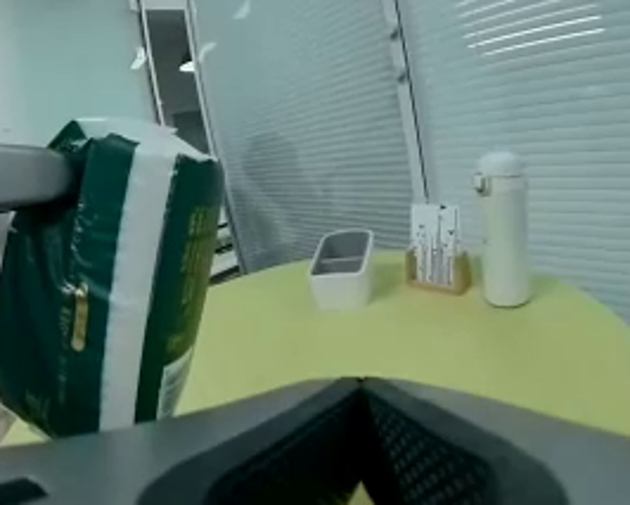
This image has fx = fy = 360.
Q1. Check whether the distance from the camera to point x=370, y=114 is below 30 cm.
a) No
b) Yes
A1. a

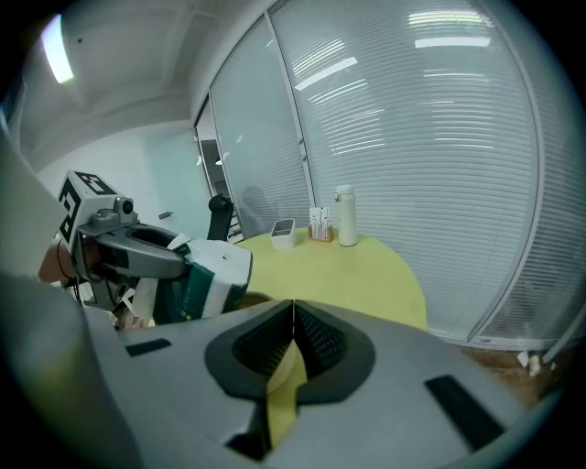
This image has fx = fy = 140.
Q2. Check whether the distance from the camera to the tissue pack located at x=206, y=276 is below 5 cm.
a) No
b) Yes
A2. a

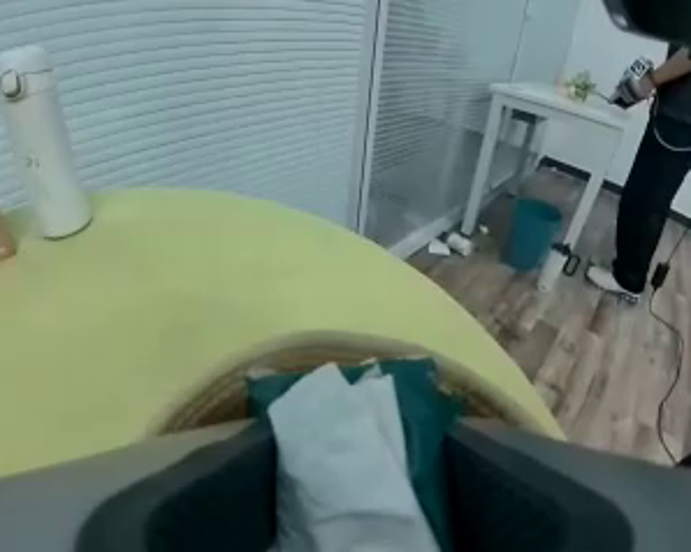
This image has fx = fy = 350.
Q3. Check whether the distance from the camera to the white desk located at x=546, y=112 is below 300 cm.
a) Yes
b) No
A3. a

